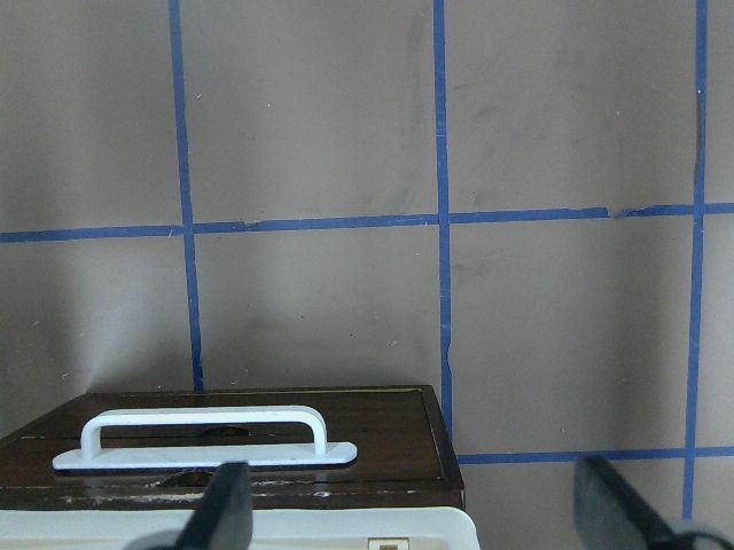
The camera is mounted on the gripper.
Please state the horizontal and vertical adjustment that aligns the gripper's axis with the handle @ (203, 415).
129 mm left; 60 mm down
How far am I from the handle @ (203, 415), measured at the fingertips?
249 mm
